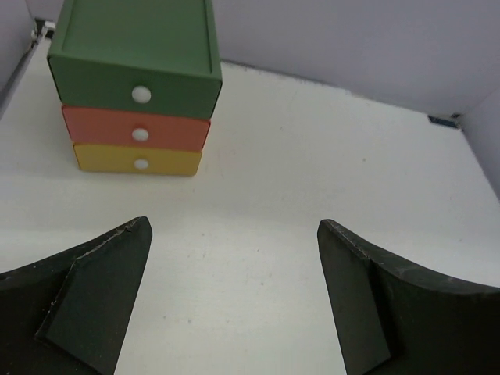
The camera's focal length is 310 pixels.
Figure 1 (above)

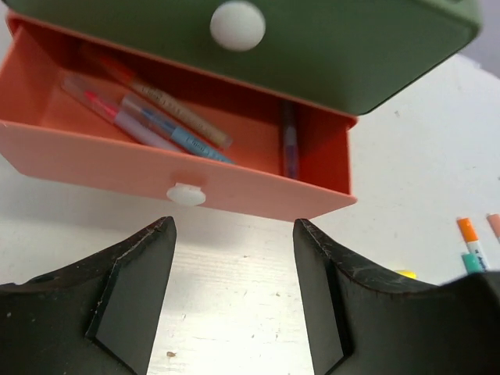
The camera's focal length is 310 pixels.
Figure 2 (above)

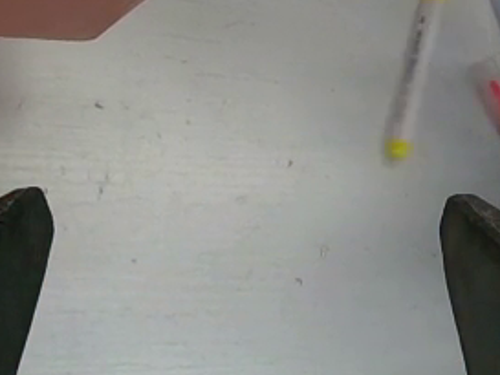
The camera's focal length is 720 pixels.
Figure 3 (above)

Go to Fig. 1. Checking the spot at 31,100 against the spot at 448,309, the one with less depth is the spot at 448,309.
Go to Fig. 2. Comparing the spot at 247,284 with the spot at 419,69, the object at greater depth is the spot at 247,284.
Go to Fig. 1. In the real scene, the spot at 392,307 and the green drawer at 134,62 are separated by 349 mm, point to point.
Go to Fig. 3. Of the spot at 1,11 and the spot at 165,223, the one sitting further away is the spot at 165,223.
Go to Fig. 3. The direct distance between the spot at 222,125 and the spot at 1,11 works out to 150 mm.
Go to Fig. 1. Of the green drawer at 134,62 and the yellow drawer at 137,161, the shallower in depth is the green drawer.
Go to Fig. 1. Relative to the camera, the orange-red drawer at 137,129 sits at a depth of 411 mm.
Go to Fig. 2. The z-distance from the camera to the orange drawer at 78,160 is 145 mm.
